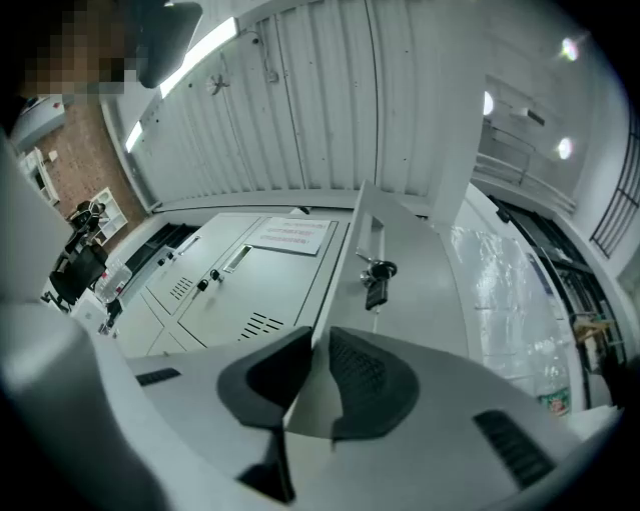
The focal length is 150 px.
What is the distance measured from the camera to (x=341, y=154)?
1.211 metres

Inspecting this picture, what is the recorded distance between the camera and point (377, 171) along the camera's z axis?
1.215 m

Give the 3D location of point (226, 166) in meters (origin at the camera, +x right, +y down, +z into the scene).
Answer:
(-1.207, -1.149, 1.585)

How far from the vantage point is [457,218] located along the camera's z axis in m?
1.010

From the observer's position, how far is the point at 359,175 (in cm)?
130.2

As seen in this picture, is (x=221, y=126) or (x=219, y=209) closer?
(x=221, y=126)

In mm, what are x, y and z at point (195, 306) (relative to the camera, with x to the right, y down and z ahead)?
(-283, 119, 278)

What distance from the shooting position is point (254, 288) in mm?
303

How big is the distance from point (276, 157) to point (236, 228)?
50.84 inches

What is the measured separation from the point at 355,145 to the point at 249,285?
4.546 ft

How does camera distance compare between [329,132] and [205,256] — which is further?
[329,132]

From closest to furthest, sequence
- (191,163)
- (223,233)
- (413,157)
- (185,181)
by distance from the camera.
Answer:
(223,233)
(413,157)
(191,163)
(185,181)

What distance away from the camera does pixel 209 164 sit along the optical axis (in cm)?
161.1

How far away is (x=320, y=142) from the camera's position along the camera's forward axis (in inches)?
46.32

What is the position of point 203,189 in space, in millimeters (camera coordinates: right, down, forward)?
(-1907, -1076, 1978)

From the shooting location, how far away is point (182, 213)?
2213mm

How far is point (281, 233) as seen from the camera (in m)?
0.432

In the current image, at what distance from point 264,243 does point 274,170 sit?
146.1cm

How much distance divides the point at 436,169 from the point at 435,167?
0.122 ft

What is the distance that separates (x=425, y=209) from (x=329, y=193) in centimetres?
91.6

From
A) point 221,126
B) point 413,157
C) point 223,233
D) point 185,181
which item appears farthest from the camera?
point 185,181

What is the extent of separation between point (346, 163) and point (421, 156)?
26.51 inches

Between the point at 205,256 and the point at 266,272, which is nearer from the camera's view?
the point at 266,272
